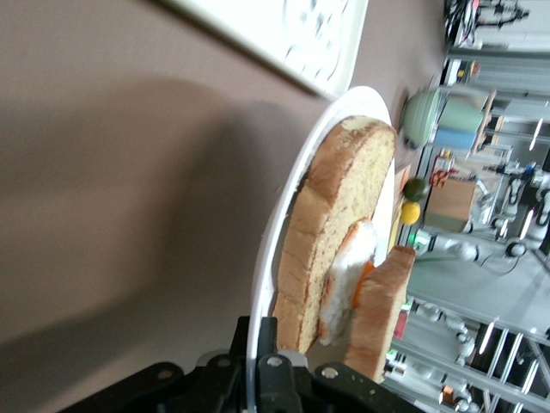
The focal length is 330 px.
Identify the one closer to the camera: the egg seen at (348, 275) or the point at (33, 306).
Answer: The point at (33, 306).
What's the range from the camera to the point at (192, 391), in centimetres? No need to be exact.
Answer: Close to 9 centimetres.
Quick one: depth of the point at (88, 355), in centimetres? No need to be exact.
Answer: Estimated at 15 centimetres.
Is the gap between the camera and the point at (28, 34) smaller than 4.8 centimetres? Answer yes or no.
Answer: No
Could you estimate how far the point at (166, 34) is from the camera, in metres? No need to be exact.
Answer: 0.14 metres or so.
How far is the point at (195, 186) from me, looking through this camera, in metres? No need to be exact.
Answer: 0.18 metres or so.
